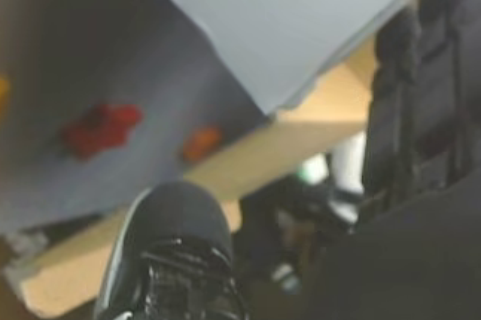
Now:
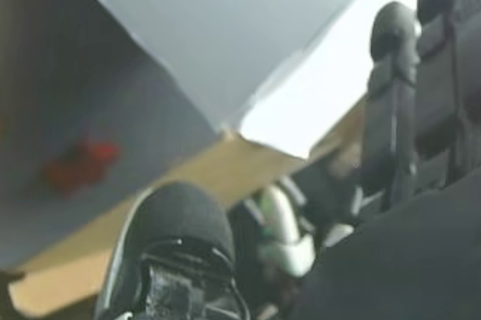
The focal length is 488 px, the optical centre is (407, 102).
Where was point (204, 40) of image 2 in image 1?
[255, 2]
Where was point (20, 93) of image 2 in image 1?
[35, 49]
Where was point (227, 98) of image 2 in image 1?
[281, 75]
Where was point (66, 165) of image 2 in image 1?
[85, 129]
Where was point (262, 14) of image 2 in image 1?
out of view
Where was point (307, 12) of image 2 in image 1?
out of view
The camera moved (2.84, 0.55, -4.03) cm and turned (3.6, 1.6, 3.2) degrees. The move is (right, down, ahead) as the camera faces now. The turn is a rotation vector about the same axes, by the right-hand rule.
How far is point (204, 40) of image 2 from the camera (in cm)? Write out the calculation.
Match in image 1: (255, 2)
Lens distortion: small
With the camera's turn undone = (255, 2) rotated by (-3.6, -1.6, -3.2) degrees = (237, 42)
Shift in x = 237 - 204 = 33 px
Pixels from centre = 237 - 407 = -170 px
Depth = (focal length * move right - pixels from centre * move ahead) / shift = (488 * 2.84 - (-170) * (-4.03)) / 33 = (1385.92 - 685.1) / 33 = 700.82 / 33 = 21.2 cm
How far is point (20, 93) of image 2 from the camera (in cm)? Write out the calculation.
Match in image 1: (35, 49)
Lens distortion: small
With the camera's turn undone = (35, 49) rotated by (-3.6, -1.6, -3.2) degrees = (13, 101)
Shift in y = 101 - 93 = 8 px, too small to triangulate
Depth ~ 33.5 cm
